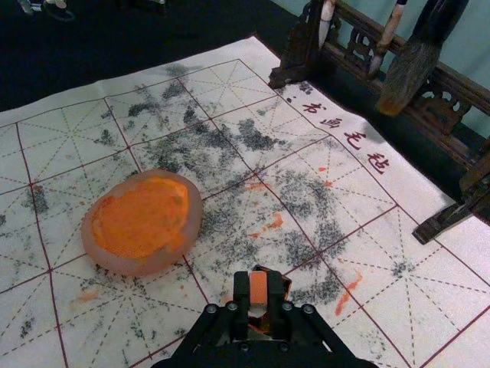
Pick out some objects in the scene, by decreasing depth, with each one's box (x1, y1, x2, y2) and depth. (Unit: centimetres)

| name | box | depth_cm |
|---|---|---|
| large calligraphy brush | [318, 0, 336, 49] | 32.3 |
| large calligraphy brush | [368, 0, 407, 79] | 27.3 |
| dark wooden brush stand | [270, 0, 490, 244] | 25.4 |
| orange paint dish | [81, 169, 203, 276] | 24.7 |
| large calligraphy brush | [377, 0, 469, 116] | 22.7 |

